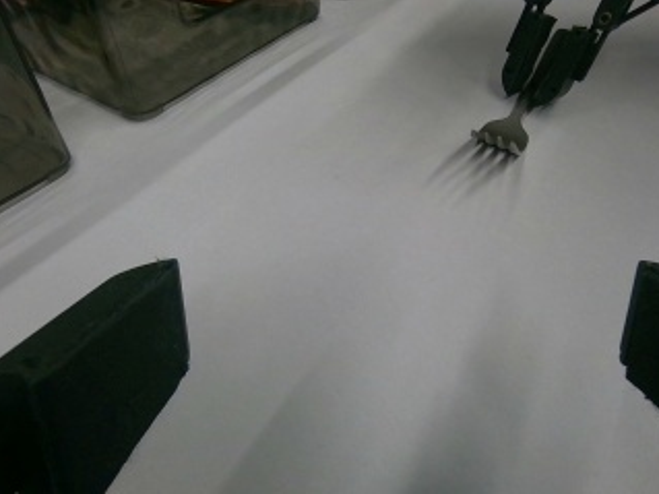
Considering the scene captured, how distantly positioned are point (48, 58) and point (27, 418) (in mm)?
206

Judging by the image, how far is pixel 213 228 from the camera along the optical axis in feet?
0.551

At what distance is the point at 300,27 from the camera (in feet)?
0.893

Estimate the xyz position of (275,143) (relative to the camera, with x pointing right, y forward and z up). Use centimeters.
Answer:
(-2.3, 20.1, 4.6)

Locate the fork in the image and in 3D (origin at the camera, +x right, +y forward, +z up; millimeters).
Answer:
[498, 133], at (80, 206, 54)

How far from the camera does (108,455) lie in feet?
0.233

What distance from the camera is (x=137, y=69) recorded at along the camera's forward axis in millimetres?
191

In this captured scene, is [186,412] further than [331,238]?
No

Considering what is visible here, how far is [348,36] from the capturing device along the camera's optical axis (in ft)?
0.884

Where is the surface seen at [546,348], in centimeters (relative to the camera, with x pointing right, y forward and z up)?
(7.1, 14.0, -3.3)

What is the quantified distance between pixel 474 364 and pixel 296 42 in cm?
20.9

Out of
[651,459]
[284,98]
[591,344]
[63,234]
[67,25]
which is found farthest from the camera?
[284,98]

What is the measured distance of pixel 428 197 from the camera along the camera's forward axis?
18.3 cm

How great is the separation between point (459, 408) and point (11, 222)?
0.542 feet

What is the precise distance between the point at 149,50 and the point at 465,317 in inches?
6.54

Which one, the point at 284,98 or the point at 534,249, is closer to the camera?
the point at 534,249

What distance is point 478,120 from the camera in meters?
0.219

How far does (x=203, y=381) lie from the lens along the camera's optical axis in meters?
0.131
